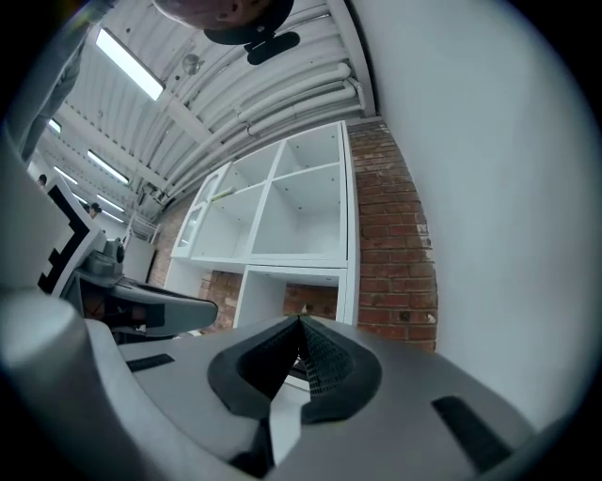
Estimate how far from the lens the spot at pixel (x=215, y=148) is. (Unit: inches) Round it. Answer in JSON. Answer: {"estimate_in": 52}
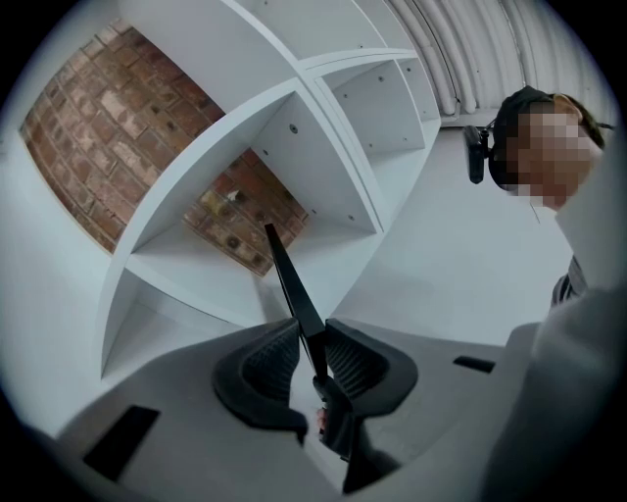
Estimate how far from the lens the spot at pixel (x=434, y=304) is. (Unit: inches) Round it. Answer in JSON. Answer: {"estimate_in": 15}
